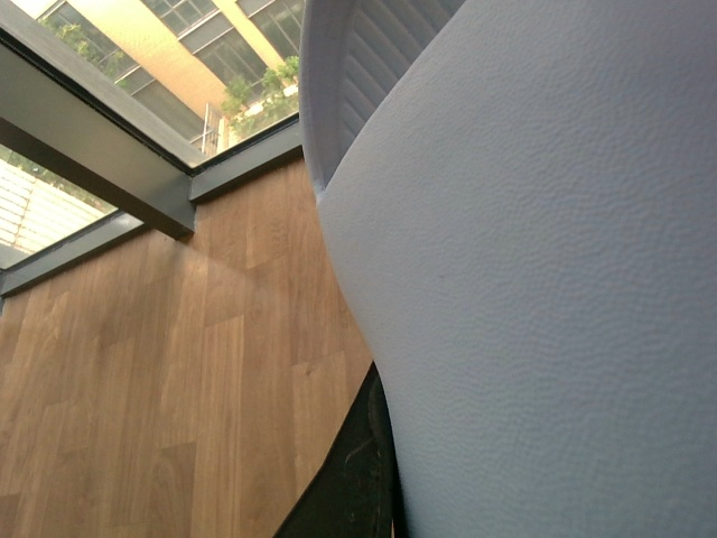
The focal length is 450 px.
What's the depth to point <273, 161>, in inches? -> 38.1in, roughly.
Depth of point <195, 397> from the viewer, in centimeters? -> That's 85.4cm.
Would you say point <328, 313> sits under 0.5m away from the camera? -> Nope.
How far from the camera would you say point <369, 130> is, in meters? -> 0.075m.
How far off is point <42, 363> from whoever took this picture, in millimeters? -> It's 1145mm away.
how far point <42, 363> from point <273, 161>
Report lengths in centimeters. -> Just about 81.2cm.
